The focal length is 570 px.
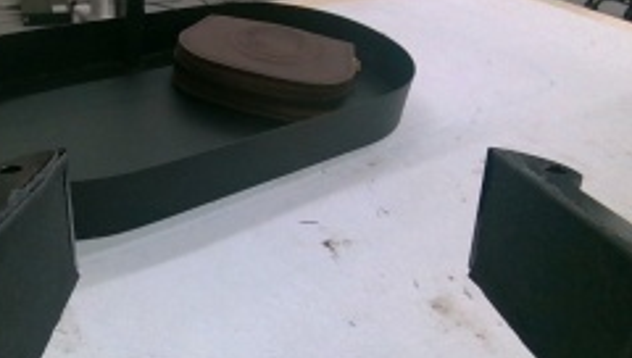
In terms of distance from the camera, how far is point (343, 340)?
0.692 ft

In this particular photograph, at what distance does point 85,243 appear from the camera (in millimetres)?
224

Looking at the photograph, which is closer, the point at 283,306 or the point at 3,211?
the point at 3,211

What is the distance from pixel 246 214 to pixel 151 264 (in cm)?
5.4

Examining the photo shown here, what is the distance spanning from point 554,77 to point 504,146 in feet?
0.472

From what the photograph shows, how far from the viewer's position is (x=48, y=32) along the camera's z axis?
12.31 inches

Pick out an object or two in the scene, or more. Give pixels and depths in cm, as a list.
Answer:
- tray [219, 172]: 25.4 cm

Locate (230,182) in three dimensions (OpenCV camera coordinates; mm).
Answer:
(-40, 2, 263)

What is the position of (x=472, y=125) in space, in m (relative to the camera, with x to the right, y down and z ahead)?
(0.095, -0.034, 0.377)

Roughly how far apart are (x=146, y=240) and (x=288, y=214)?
67 millimetres

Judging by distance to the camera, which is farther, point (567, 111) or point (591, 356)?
point (567, 111)

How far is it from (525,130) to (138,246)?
260 mm

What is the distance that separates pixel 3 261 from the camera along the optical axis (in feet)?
0.234

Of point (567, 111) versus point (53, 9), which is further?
point (53, 9)

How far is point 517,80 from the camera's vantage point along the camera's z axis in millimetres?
451

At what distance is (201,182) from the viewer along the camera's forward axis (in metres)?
0.250

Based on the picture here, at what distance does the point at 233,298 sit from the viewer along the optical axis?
0.216 meters

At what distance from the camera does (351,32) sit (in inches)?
16.12
